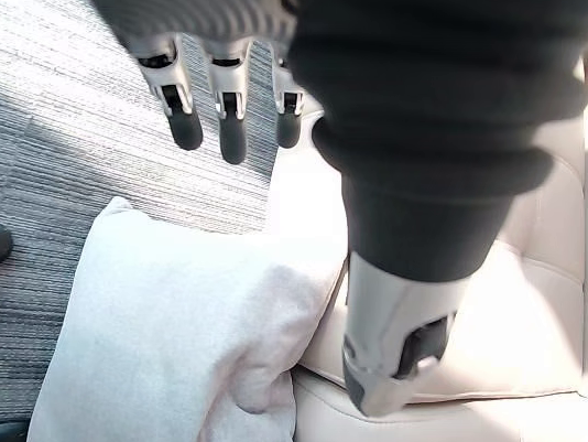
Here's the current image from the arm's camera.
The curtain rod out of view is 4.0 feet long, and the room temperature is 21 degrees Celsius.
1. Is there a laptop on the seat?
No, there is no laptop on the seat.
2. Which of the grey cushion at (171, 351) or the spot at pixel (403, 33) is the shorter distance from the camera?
The spot at pixel (403, 33).
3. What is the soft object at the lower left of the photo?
It is a pale pillow.
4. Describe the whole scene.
A robotic hand with black and silver parts reaches down from the top of the view. Below it are a light-coloured pillow and a cream padded seat. A grey streaked floor covers the left side.
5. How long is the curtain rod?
The curtain rod is 4.0 feet long.
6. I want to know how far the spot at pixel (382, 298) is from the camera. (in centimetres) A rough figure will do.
Approximately 7 cm.
